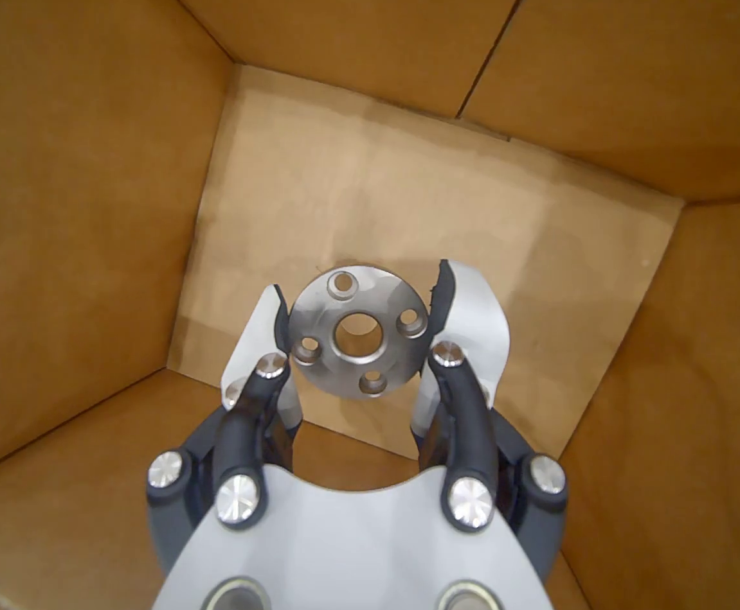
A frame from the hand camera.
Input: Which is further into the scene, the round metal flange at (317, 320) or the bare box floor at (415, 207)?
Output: The bare box floor.
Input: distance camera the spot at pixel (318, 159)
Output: Approx. 18.7 cm.
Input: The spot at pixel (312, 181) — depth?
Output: Approx. 19.0 cm.
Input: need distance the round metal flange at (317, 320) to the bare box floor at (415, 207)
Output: Approx. 10.9 cm.
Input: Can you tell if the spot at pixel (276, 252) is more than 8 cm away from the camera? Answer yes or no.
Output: Yes.
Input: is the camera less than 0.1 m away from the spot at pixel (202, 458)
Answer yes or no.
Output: Yes.
